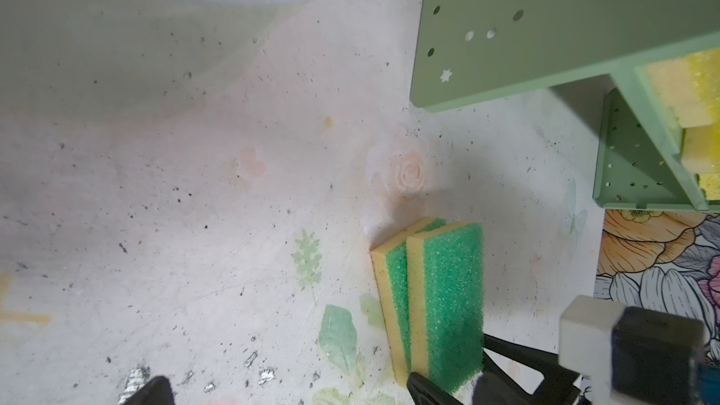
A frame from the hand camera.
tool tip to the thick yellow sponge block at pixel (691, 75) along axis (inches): 4.2
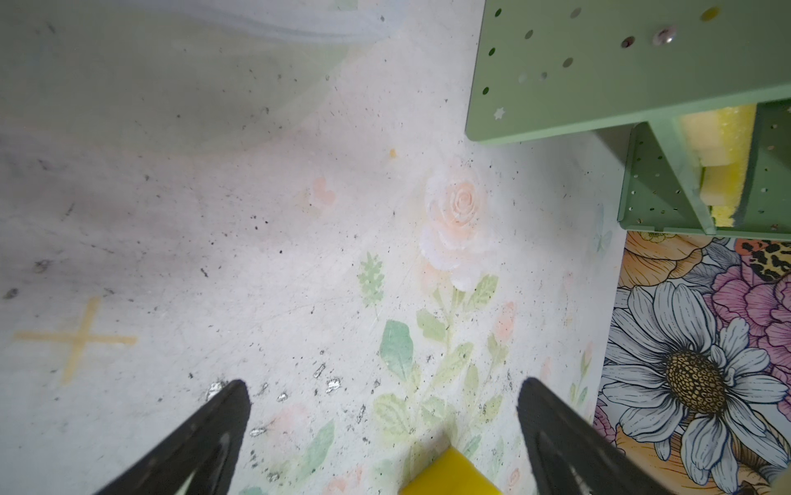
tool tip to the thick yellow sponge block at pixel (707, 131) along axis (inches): 4.5
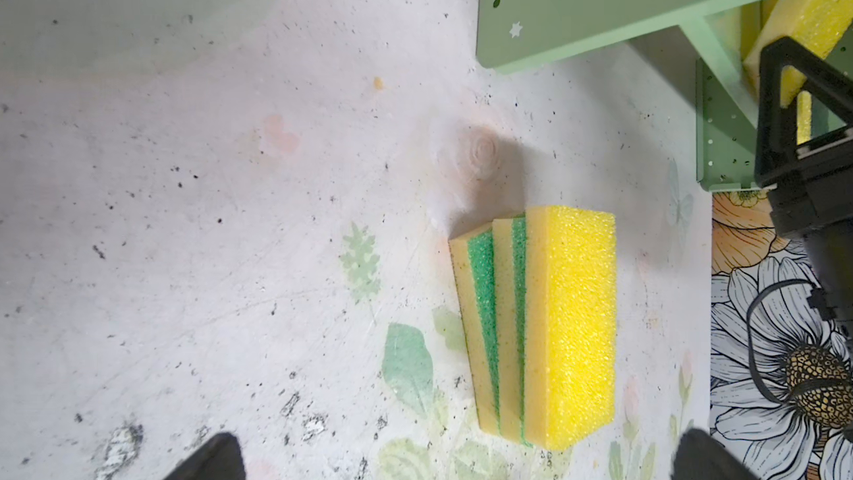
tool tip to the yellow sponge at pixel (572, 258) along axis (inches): 5.5
